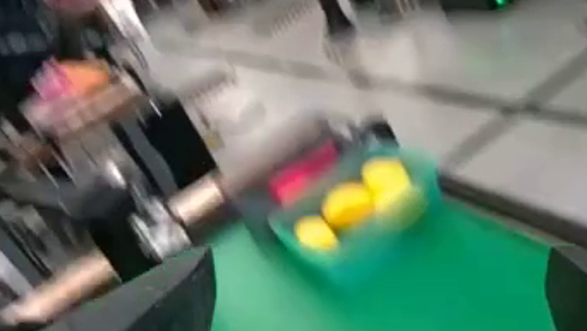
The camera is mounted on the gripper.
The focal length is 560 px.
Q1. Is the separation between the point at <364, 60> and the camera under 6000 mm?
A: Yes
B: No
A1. A

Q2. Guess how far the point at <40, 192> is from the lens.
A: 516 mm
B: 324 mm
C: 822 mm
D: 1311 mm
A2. C

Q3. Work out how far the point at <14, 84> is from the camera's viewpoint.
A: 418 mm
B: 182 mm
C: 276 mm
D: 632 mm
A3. D

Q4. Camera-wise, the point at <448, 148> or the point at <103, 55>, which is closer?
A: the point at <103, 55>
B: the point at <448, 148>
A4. A

